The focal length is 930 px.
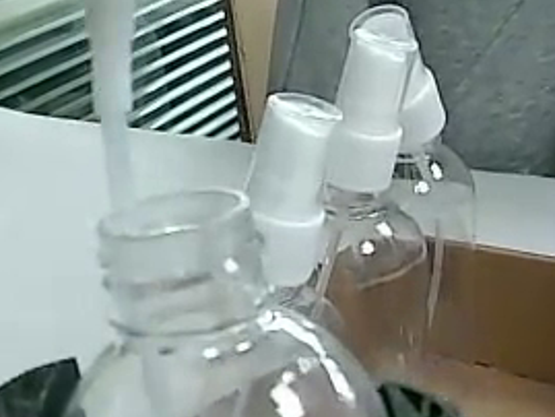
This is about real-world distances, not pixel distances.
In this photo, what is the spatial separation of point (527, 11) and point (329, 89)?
13.6 cm

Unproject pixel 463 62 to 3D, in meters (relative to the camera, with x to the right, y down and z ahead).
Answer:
(0.106, -0.083, 0.542)

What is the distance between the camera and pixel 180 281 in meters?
0.110

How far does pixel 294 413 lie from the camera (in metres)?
0.114

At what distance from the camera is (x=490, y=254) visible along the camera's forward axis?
0.347m

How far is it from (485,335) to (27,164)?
0.345 meters

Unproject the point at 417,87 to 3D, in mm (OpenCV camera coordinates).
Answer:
(43, -37, 288)

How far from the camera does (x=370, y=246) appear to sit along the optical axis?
290 mm

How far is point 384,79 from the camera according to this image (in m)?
0.257

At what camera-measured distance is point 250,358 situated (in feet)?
0.375

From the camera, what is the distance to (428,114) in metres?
0.295

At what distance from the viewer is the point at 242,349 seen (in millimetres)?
114

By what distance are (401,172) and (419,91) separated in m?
0.027
